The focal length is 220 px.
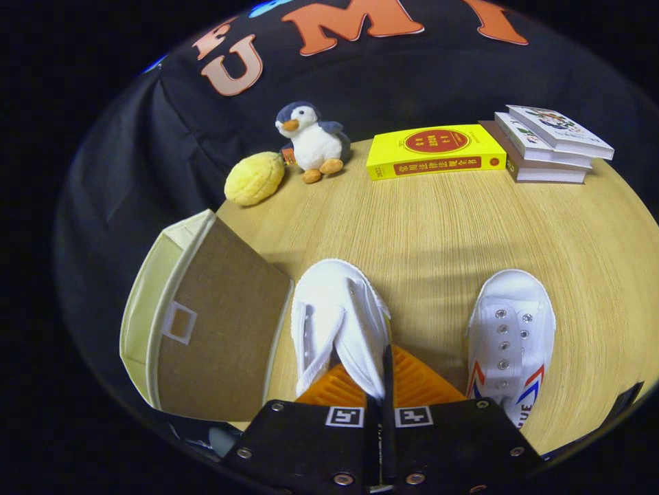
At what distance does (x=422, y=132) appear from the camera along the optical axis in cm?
40.7

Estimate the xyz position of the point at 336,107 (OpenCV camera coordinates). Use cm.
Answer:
(-0.7, -46.9, 54.5)

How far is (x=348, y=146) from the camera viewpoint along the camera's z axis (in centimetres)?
48.4

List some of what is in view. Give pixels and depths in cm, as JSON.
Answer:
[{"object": "brown lid", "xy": [207, 323], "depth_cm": 19.1}, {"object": "penguin plush", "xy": [311, 141], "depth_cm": 43.7}, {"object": "yellow lemon plush", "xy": [255, 179], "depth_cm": 48.7}, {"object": "yellow book", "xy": [436, 151], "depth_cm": 33.5}]

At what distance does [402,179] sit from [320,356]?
1.194 ft

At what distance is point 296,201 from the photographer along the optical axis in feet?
1.538

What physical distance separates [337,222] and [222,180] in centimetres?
85.8

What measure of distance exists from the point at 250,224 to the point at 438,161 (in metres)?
0.416

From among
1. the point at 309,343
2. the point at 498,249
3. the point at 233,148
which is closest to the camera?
the point at 309,343

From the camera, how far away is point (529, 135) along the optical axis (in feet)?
0.739

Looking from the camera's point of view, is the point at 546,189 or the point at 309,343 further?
the point at 546,189

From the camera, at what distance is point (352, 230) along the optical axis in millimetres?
343

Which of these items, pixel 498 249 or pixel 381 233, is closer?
pixel 498 249

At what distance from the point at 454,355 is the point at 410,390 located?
137mm

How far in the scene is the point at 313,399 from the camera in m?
0.079

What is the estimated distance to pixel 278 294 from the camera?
0.294 meters

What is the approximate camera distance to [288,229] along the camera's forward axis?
0.418m

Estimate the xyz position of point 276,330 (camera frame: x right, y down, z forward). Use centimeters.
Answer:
(-7.6, 12.5, 28.1)
